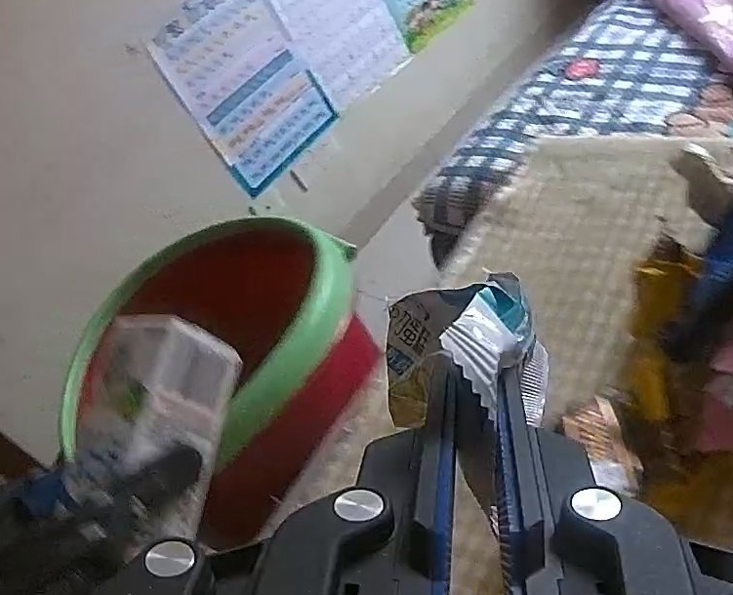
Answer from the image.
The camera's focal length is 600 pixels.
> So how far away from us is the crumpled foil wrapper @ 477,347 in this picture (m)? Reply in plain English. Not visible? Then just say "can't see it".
The crumpled foil wrapper @ 477,347 sits about 0.123 metres away.
